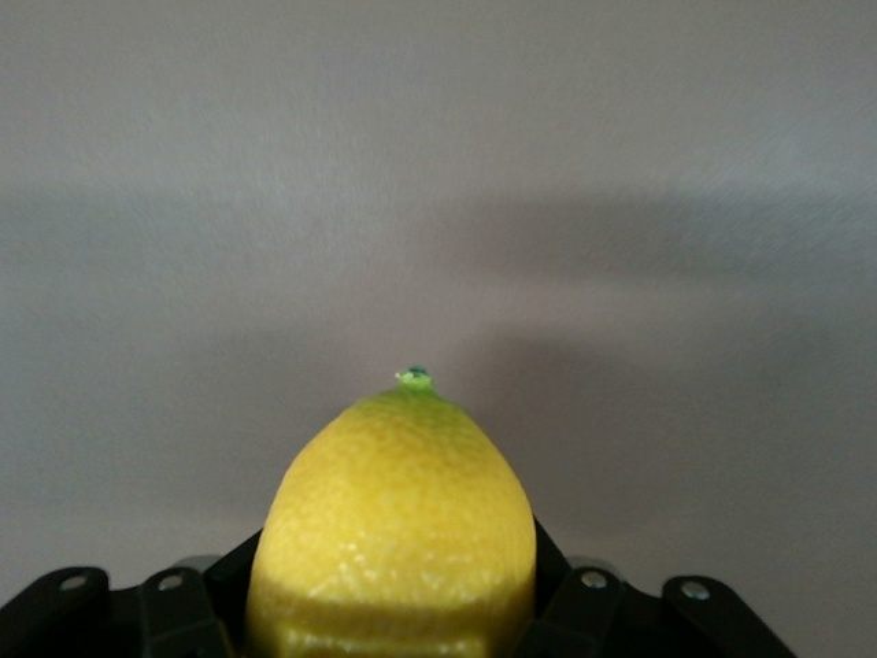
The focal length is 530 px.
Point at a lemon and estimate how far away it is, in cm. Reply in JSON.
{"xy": [398, 549], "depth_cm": 9.8}
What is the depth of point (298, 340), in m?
0.219
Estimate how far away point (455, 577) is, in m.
0.097
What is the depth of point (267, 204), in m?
0.208
